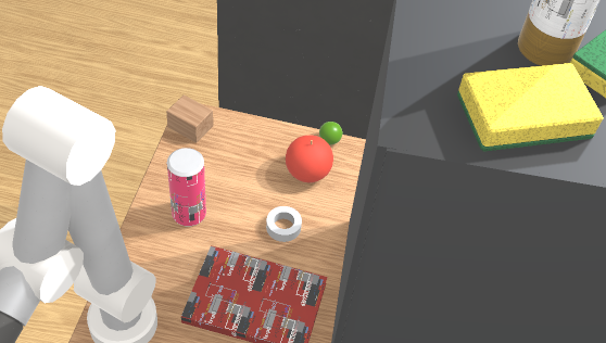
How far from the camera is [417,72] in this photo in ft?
2.590

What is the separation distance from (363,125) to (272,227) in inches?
22.97

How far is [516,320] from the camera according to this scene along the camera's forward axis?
3.013 feet

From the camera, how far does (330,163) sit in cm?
129.7

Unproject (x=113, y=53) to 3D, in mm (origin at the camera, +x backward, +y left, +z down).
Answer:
(-2688, 625, -389)

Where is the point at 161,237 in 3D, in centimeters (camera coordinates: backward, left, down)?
(-124.5, 21.7, 10.0)

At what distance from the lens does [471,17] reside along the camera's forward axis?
0.846 m

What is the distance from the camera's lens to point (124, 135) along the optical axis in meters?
2.478

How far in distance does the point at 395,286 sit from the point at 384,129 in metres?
0.234

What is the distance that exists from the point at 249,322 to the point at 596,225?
54.9 cm

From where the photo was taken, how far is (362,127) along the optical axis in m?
1.775

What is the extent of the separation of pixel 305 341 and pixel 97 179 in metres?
0.430

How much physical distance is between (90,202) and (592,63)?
52.9cm

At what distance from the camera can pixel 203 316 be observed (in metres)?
1.146

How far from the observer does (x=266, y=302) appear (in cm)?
116.6

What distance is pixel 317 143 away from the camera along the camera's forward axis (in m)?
1.289

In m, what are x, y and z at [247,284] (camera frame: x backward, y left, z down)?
(-1.182, 0.081, 0.165)
